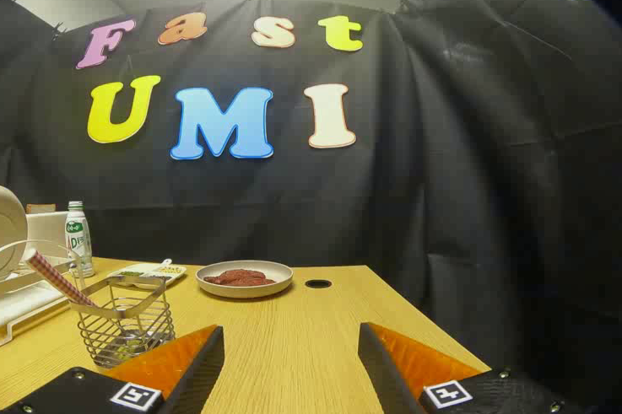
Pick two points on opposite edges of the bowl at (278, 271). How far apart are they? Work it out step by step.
Physical size ≈ 19.1 cm
Edge pixels: (197, 279), (291, 279)
Size in the image = 291 − 197 = 94 px
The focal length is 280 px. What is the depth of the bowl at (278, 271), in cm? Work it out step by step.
Distance = focal length × physical size / size in the image = 280 × 19.1 / 94 = 56.9 cm
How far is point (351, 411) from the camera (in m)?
0.15
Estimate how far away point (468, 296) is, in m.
0.65
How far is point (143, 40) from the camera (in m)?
0.81
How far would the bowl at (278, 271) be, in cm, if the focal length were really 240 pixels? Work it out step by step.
Distance = focal length × physical size / size in the image = 240 × 19.1 / 94 = 48.8 cm
